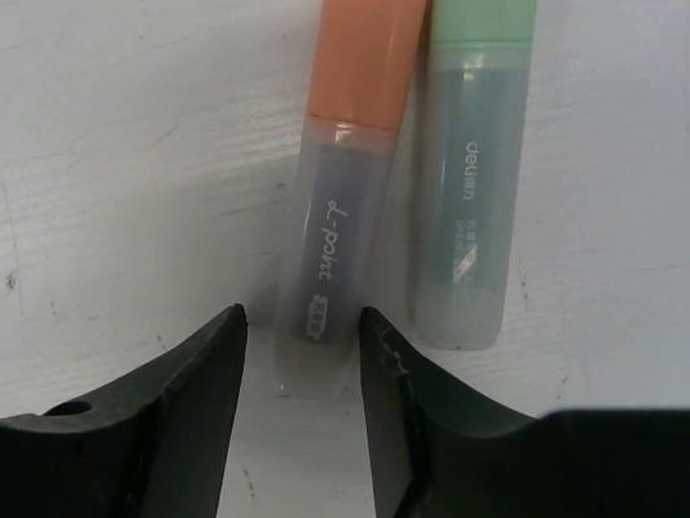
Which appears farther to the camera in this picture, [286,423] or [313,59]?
[286,423]

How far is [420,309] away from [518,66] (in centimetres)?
6.6

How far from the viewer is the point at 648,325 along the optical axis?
0.15 metres

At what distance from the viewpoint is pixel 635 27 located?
126 millimetres

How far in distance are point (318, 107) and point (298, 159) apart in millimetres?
22

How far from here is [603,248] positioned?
142 mm

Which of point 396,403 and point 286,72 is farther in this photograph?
point 286,72

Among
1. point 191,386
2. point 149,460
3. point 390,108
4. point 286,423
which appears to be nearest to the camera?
point 149,460

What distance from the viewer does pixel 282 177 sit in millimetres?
139

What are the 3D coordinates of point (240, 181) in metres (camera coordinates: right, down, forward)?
(-0.029, -0.022, 0.140)

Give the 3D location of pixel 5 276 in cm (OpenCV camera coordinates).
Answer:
(-10.6, 0.5, 15.1)

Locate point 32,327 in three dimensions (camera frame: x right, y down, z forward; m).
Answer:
(-0.100, 0.022, 0.155)

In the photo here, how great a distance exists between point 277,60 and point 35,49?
0.07 metres

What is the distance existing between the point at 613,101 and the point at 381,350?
8.8 centimetres

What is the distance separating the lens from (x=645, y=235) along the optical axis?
0.14 metres

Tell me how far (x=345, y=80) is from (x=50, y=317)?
11.7 cm

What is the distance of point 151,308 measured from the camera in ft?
0.50

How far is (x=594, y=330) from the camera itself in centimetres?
14.8

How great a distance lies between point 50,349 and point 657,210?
185mm

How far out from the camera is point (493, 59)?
0.376ft

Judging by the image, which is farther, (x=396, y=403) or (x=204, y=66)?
(x=204, y=66)

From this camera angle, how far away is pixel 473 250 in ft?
0.42

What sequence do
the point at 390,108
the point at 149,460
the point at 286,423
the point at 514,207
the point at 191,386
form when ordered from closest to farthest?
the point at 149,460, the point at 191,386, the point at 390,108, the point at 514,207, the point at 286,423
